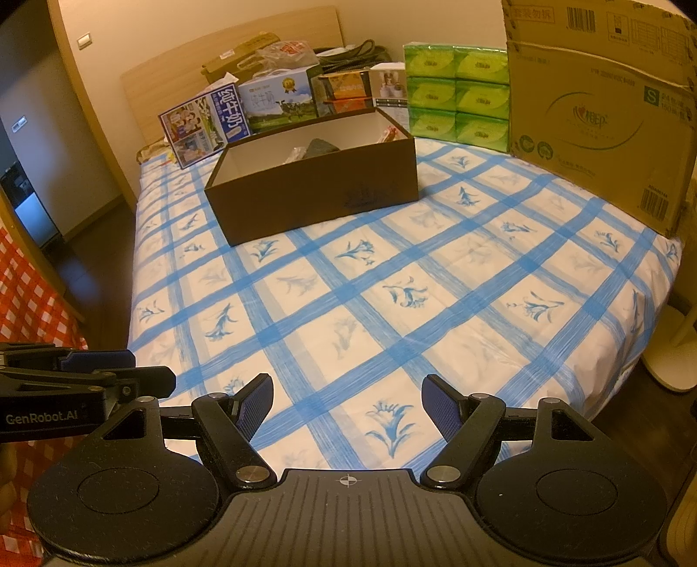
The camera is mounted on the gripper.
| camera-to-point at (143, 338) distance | 16.7 in. |
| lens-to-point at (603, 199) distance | 17.8 in. |
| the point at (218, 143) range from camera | 38.1 in. |
